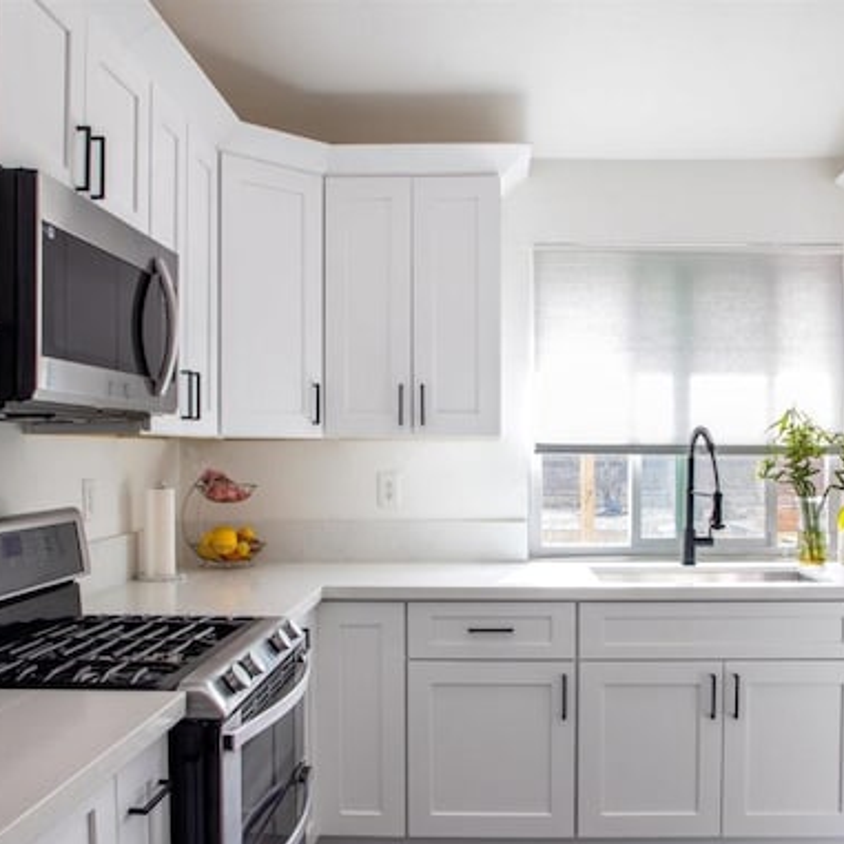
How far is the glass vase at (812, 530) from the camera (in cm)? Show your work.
Edge pixels: (812, 497), (812, 564)
Physical size ≈ 24.3 cm
Apparent size = 564 − 497 = 67 px
Focal length ≈ 880 px
Depth = focal length × physical size ÷ apparent size = 880 × 24.3 ÷ 67 = 319.2 cm
